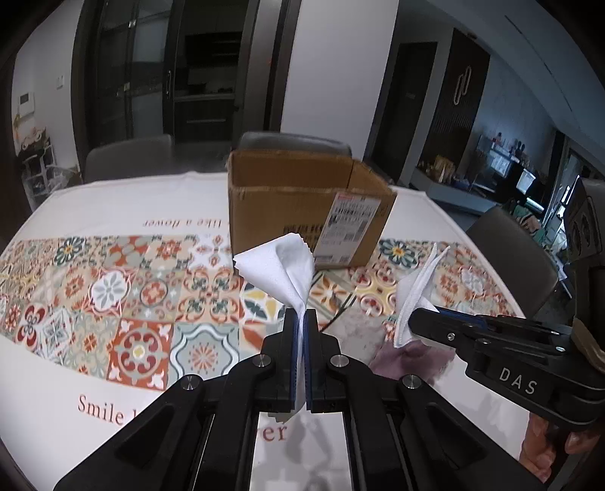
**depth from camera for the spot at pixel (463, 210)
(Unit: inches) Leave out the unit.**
97

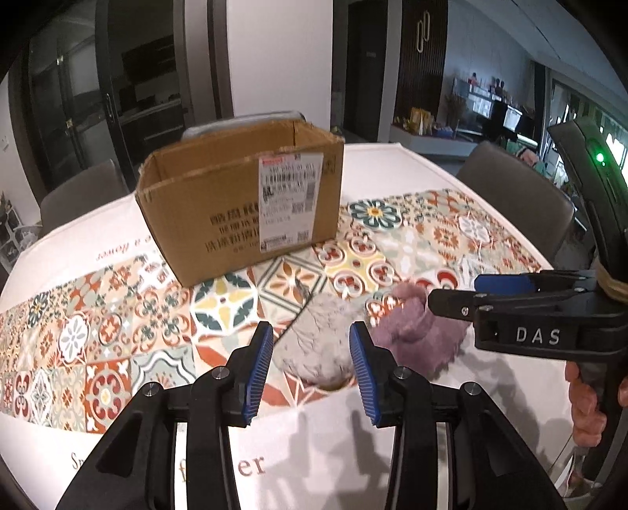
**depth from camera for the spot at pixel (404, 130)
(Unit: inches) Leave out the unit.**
80

